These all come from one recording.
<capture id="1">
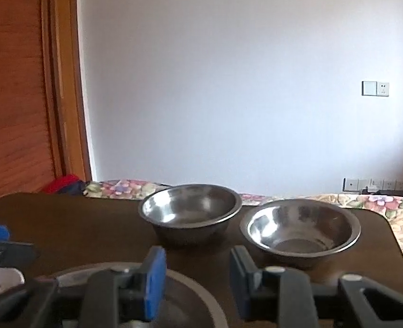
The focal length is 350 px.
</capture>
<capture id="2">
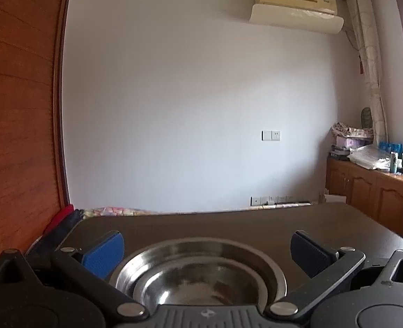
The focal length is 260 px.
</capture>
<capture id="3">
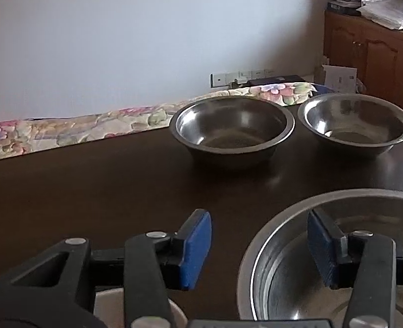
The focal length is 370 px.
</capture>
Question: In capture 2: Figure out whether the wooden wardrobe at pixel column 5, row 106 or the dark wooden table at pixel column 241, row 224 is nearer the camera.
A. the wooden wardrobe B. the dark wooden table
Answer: B.

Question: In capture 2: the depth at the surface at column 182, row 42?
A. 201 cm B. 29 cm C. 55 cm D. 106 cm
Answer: A.

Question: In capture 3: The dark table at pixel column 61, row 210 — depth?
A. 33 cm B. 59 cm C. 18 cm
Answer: A.

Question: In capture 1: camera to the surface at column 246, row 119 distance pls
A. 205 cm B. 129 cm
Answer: A.

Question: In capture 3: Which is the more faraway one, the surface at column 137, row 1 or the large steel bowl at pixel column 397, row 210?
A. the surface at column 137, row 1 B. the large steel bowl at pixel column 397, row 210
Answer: A.

